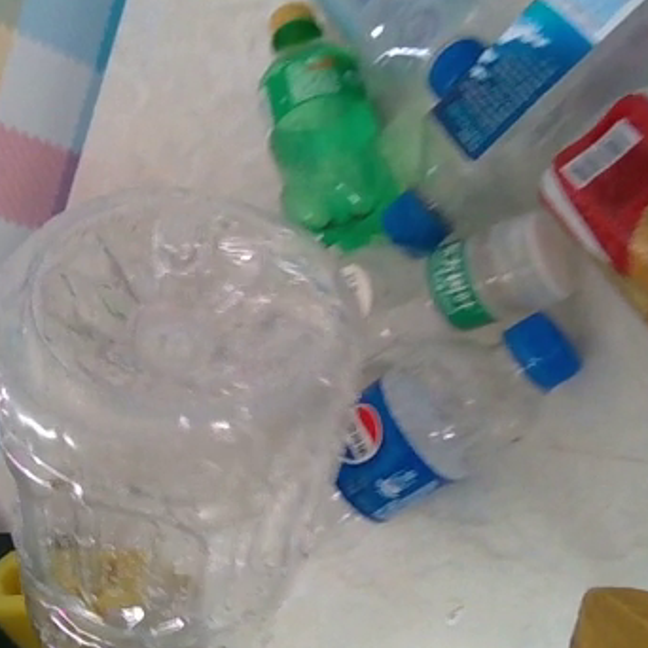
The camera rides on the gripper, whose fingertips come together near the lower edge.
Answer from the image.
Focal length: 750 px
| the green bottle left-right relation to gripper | Right |
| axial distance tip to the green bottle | 30.2 centimetres |
